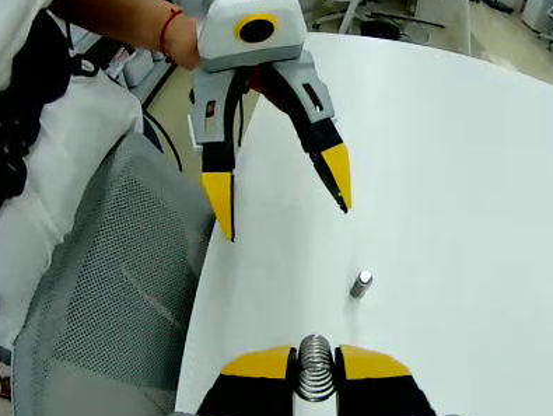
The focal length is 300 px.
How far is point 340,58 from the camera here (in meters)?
0.581

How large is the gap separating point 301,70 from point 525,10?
4986mm

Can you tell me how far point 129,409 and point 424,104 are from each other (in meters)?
0.665

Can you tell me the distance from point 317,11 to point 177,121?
163.8 cm

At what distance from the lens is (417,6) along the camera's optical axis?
6.923 ft

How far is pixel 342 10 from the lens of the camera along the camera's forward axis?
2066 millimetres

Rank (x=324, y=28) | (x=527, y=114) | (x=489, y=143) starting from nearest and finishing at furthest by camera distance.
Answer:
1. (x=489, y=143)
2. (x=527, y=114)
3. (x=324, y=28)

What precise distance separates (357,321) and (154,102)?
1.974 meters

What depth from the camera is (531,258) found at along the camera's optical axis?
1.003 ft

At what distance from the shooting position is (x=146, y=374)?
29.5 centimetres

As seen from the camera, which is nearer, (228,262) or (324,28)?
(228,262)

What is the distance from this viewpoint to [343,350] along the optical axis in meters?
0.102

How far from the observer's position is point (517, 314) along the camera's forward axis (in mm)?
272

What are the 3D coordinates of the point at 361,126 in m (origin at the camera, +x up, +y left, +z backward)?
(0.136, -0.139, -0.461)

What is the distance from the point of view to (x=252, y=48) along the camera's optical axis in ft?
0.611

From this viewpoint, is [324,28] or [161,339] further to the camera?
[324,28]

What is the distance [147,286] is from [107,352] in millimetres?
98

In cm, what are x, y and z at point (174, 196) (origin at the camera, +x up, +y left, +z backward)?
(1.4, 13.1, -36.1)

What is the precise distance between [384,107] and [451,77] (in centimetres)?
22.8

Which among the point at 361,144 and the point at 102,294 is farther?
the point at 361,144

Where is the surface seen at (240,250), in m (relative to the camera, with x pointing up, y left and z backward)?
(-0.053, 0.047, -0.369)

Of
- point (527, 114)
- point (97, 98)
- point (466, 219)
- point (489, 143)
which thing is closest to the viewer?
point (97, 98)

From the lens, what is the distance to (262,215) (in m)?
0.392
